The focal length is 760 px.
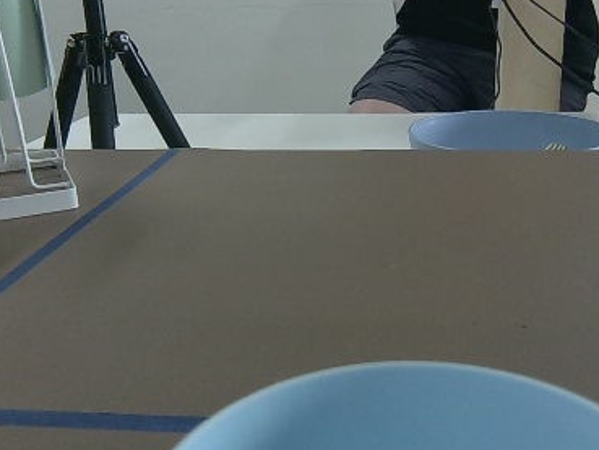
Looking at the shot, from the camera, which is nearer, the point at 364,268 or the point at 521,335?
the point at 521,335

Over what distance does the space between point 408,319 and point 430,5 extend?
1267mm

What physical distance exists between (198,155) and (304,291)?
11.60 inches

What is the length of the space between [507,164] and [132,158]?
30.6cm

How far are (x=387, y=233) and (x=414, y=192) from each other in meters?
0.083

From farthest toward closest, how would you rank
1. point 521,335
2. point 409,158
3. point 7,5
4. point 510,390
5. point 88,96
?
point 88,96 → point 409,158 → point 7,5 → point 521,335 → point 510,390

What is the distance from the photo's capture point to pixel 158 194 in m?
0.539

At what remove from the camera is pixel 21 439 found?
10.62 inches

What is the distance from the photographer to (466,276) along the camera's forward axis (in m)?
0.380

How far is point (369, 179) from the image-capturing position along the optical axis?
1.815 feet

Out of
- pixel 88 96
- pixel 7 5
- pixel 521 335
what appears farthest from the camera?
pixel 88 96

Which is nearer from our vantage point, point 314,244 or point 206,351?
point 206,351

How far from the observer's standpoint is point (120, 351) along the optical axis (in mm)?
325

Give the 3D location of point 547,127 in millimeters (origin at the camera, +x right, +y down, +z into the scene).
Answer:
(259, -102, 772)

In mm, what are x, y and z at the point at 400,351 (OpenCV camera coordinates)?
(42, 53, 312)

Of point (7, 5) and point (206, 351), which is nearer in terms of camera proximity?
point (206, 351)

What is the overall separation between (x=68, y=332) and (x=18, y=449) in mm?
86

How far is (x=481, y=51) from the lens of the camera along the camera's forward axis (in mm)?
1463

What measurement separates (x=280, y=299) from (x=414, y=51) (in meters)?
1.211

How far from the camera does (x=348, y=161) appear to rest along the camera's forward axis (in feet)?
1.967

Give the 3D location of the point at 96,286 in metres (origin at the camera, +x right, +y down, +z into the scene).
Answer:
(-0.103, 0.031, 0.390)

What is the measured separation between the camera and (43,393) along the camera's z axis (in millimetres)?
298

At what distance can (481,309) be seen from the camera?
1.135ft
